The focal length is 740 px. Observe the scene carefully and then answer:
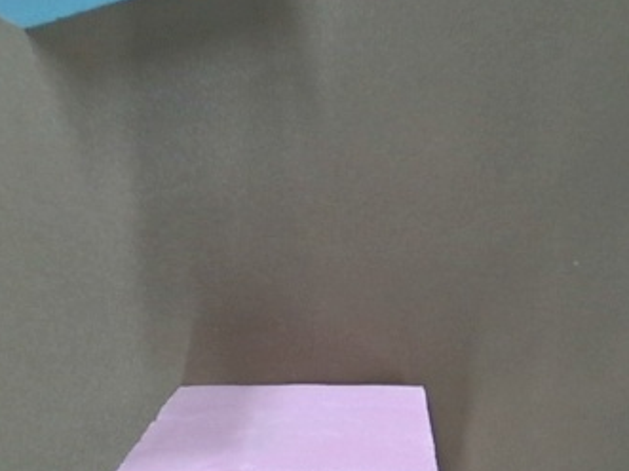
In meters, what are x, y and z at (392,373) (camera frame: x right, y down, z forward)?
(0.020, 0.035, 0.186)

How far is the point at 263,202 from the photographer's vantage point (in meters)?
0.183

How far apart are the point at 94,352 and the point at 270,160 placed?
66 millimetres

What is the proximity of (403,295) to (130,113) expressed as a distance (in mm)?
81

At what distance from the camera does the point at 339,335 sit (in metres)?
0.186

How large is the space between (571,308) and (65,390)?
131 mm

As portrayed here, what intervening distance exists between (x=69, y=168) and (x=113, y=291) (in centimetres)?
3.2

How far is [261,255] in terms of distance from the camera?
0.604ft

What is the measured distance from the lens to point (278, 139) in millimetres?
182

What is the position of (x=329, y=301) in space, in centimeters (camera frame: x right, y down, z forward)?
(0.4, 1.7, 18.5)

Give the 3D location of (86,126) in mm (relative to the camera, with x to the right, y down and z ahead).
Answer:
(-55, -26, 182)

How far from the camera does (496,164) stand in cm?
18.2

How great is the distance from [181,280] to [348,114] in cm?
5.8

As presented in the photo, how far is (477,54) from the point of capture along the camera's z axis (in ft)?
0.589

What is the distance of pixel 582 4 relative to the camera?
0.585ft

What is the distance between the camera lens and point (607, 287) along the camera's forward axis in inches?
7.23

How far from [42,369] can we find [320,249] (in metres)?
0.077

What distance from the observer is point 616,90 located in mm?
180
